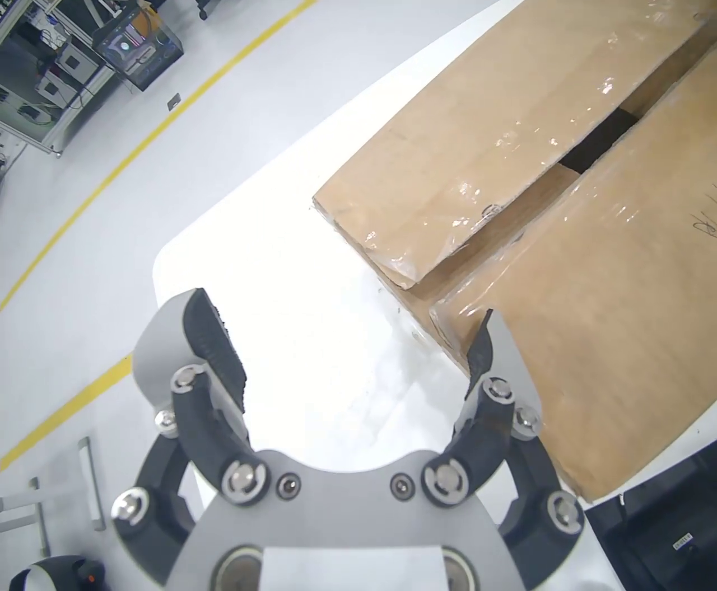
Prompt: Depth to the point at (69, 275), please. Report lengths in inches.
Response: 68.0 inches, roughly.

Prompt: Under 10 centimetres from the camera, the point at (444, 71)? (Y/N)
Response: N

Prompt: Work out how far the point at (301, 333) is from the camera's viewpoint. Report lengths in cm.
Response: 36.9 centimetres or so.

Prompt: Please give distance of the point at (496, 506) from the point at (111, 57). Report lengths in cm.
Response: Looks like 312.6 centimetres.

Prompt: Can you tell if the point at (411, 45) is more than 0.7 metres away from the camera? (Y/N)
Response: Y

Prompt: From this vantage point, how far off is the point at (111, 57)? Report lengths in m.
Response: 1.743 metres.

